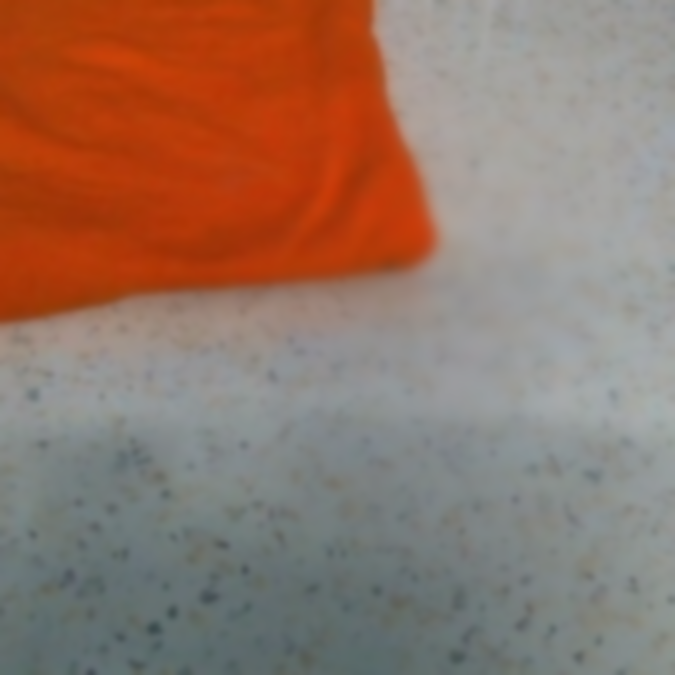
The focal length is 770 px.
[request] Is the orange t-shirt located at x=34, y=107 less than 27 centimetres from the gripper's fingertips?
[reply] yes
